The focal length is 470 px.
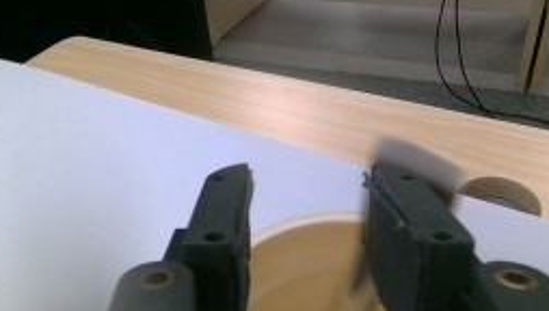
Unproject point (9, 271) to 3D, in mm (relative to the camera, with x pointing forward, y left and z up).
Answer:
(289, 166, -73)

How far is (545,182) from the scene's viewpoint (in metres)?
0.30

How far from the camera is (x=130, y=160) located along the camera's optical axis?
1.157 feet

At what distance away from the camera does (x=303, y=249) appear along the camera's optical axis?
0.515ft

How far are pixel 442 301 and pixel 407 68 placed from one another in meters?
1.61

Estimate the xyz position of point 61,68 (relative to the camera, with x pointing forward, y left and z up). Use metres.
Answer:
(0.542, 0.246, 0.101)

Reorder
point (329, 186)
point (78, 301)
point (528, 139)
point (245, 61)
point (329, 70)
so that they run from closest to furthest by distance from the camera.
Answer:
1. point (78, 301)
2. point (329, 186)
3. point (528, 139)
4. point (329, 70)
5. point (245, 61)

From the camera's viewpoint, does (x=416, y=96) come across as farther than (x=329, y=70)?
No

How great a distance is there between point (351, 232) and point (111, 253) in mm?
188

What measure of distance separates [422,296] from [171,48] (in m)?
1.28

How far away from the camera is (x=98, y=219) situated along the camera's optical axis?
312mm

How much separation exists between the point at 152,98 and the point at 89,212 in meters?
0.17

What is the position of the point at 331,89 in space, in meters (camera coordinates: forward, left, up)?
(0.420, -0.051, 0.058)

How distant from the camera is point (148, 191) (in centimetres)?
32.4

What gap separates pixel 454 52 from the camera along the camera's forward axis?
1.47 m

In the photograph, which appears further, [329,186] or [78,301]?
[329,186]

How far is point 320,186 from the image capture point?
0.991 feet

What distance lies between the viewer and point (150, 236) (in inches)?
11.49

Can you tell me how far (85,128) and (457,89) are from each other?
1374 millimetres

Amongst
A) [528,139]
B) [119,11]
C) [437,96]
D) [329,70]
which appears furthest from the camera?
[329,70]

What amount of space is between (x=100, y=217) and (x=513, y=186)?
0.27m

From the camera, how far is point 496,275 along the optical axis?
71mm
